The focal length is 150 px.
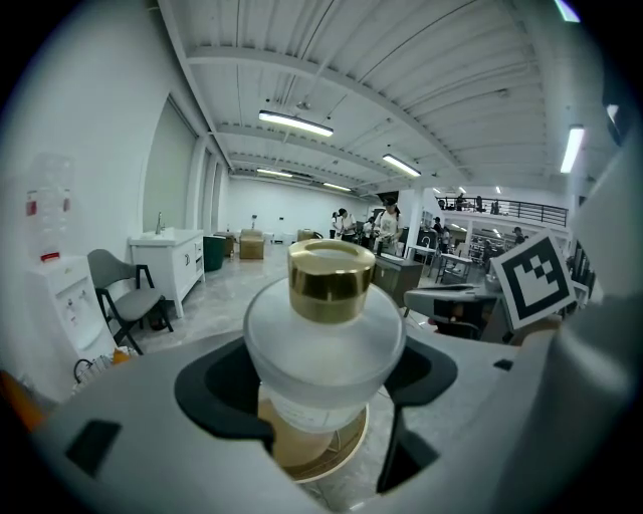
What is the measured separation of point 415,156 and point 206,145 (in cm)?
461.2

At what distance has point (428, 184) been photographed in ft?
12.343

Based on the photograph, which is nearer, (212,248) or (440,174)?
(212,248)

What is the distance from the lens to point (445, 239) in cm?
449.3

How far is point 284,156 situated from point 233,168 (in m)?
1.860

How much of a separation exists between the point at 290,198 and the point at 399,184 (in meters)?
3.960

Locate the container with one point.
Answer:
[324, 330]

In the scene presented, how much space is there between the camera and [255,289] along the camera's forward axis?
209.2 cm

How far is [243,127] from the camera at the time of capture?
7.632 feet

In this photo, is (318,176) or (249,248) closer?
(249,248)

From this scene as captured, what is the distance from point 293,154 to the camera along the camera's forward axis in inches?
150.17

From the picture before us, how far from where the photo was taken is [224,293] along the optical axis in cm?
180.9

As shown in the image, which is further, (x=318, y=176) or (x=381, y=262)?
(x=318, y=176)

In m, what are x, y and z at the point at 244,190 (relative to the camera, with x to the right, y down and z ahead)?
(-2.673, -2.234, 4.743)

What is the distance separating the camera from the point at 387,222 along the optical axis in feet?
7.623

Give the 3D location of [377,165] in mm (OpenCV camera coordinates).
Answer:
(1572, -2513, 3780)

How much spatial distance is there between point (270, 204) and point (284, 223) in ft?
2.841

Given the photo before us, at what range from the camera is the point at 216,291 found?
181.8cm
